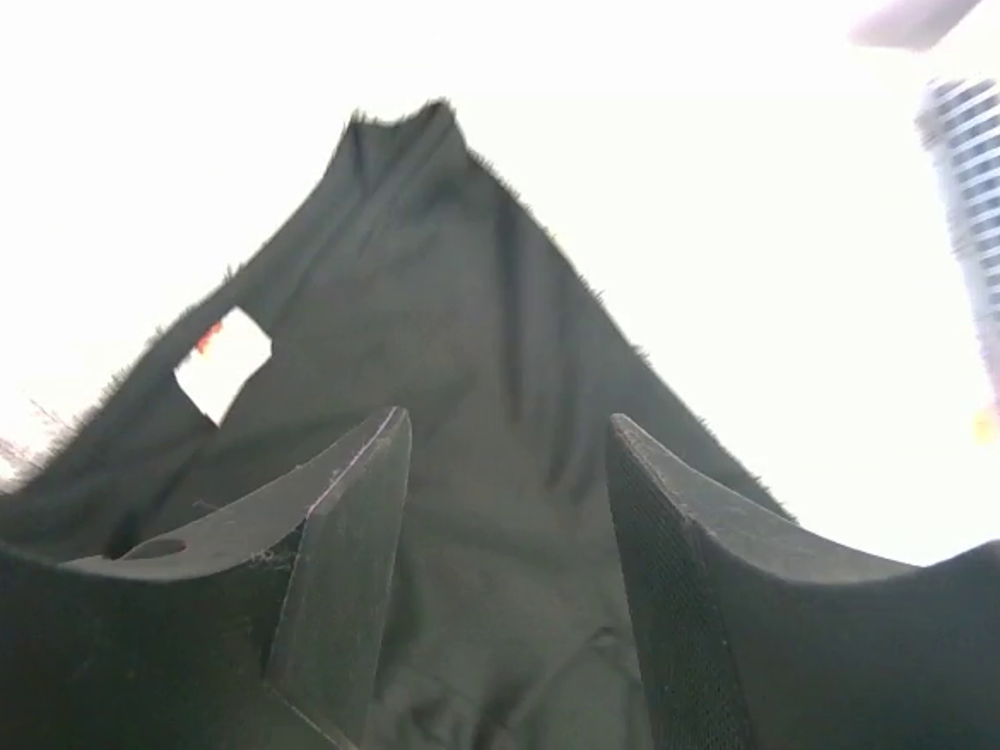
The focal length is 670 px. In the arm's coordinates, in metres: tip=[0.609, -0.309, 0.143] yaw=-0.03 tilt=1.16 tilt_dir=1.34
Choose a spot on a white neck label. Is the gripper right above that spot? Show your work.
White neck label: at (221, 361)
Spot straight below the gripper: (379, 457)
Offset right in the image ≈ -0.057 m
Offset up in the image ≈ 0.030 m
Image right, in the arm's axes = (cos(yaw), sin(yaw)) = (cos(-0.03), sin(-0.03)) = (1.000, -0.030)
Image up, in the arm's axes = (-sin(yaw), cos(yaw)) = (0.030, 1.000)
Move = offset right × image right + offset up × image up = -0.057 × (1.000, -0.030) + 0.030 × (0.030, 1.000) = (-0.056, 0.032) m
Target = tip + move = (0.609, -0.309) + (-0.056, 0.032) = (0.553, -0.277) m
Length of the move = √((-0.056)² + 0.032²) = 0.064 m
Lined up (within 0.02 m)? 0.064 ≥ 0.02, so no
